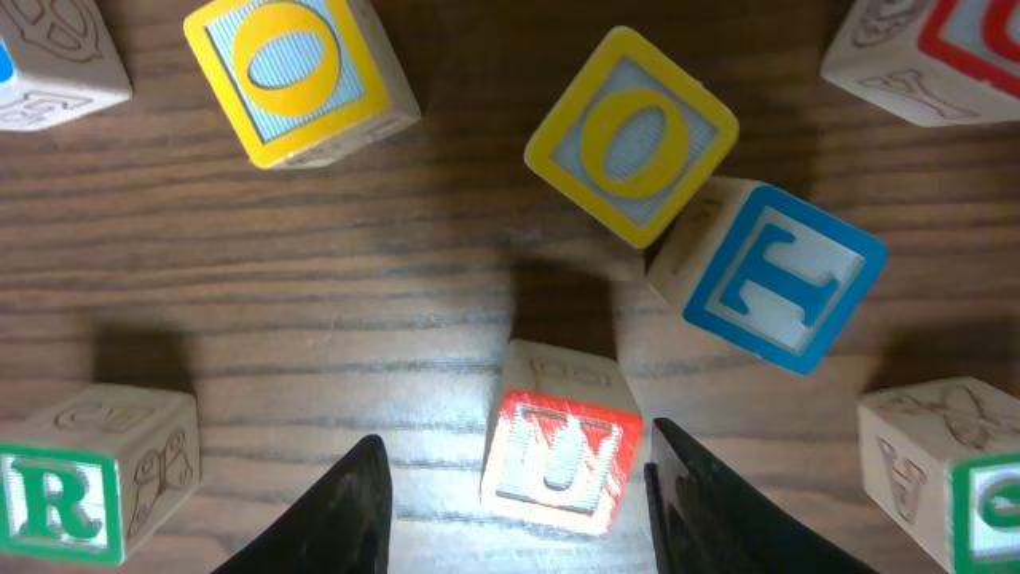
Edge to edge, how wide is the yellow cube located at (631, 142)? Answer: Edge to edge, the yellow cube located at (631, 142) spans 3.0 cm.
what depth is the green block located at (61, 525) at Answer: The distance from the camera to the green block located at (61, 525) comes out to 11.8 cm.
